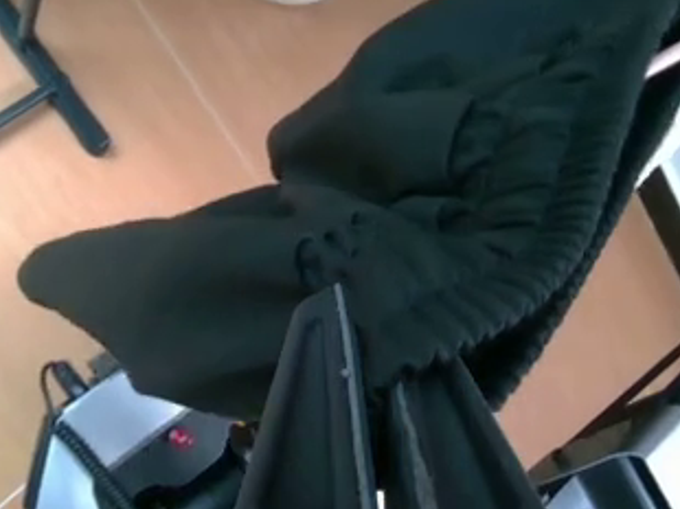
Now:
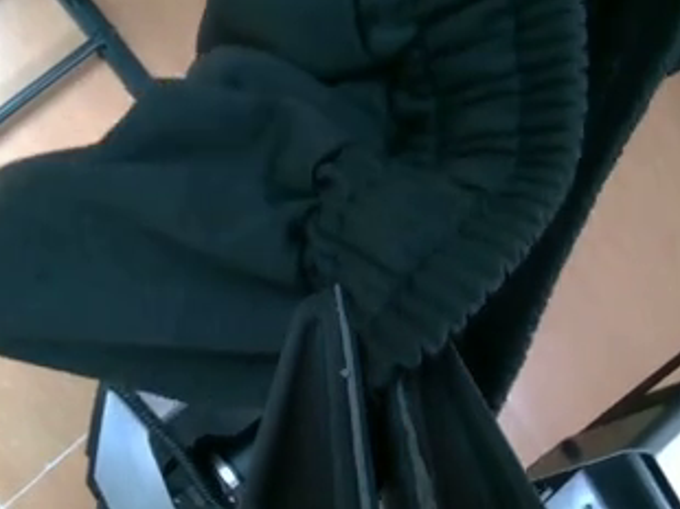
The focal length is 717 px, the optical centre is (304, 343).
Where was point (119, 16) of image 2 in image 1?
[72, 66]
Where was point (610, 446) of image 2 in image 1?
[599, 453]
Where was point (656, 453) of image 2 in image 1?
[645, 455]
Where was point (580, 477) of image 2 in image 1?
[573, 483]
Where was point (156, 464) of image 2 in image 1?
out of view
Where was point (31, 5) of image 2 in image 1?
out of view
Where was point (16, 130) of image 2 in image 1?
out of view
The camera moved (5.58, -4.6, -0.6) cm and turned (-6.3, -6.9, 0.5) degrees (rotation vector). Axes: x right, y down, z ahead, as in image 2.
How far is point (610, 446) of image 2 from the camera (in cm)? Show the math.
In image 1: (599, 453)
Lens distortion: small
Corrected for the turn = (599, 453) rotated by (6.3, 6.9, -0.5) degrees = (703, 374)
Parallax in x = 703 − 610 = 93 px
Pixels from centre = 703 − 304 = 399 px
Depth = (focal length × move right − pixels from centre × move ahead) / parallax = (717 × 5.58 − 399 × (-0.6)) / 93 = (4000.86 − (-239.4)) / 93 = 4240.26 / 93 = 45.6 cm
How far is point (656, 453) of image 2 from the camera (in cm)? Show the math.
In image 1: (645, 455)
Lens distortion: small
Corrected for the turn = (645, 455) rotated by (6.3, 6.9, -0.5) degrees = (754, 377)
Parallax in x = 754 − 656 = 98 px
Pixels from centre = 754 − 304 = 450 px
Depth = (focal length × move right − pixels from centre × move ahead) / parallax = (717 × 5.58 − 450 × (-0.6)) / 98 = (4000.86 − (-270)) / 98 = 4270.86 / 98 = 43.6 cm
